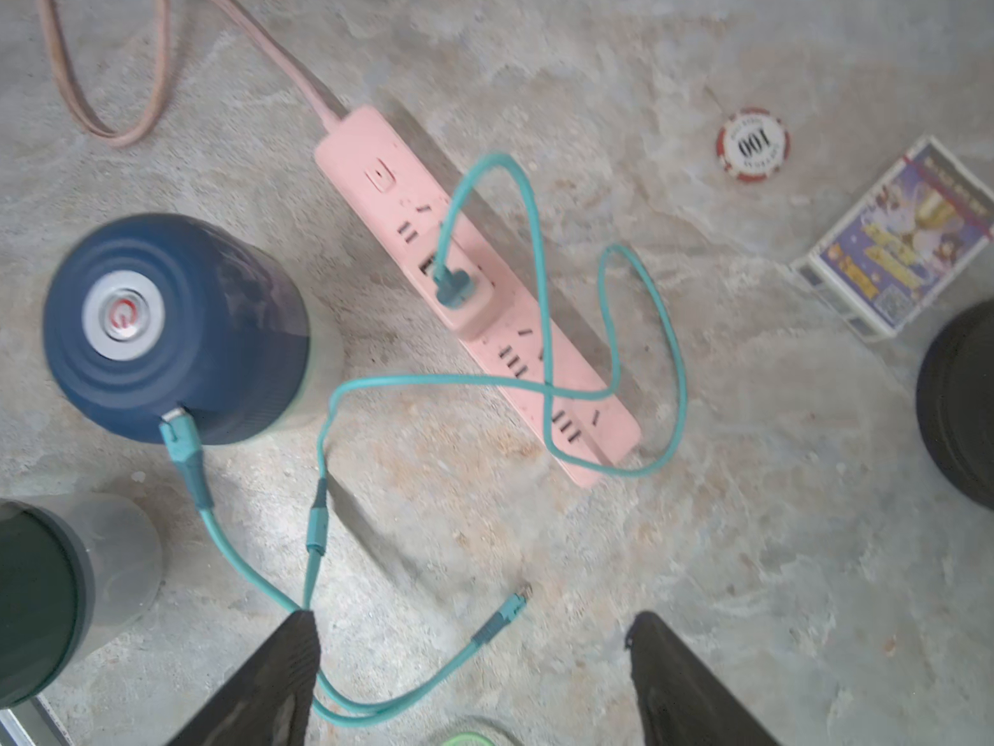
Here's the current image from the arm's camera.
Q: Which way does the pink power strip slide in the picture if it's pulled toward the poker chip located at <754, 138>, left or right?
(A) left
(B) right
A: (B)
Q: To help someone find the pink power strip, should I tell them to look right of the poker chip located at <754, 138> in the image?
(A) yes
(B) no
A: (B)
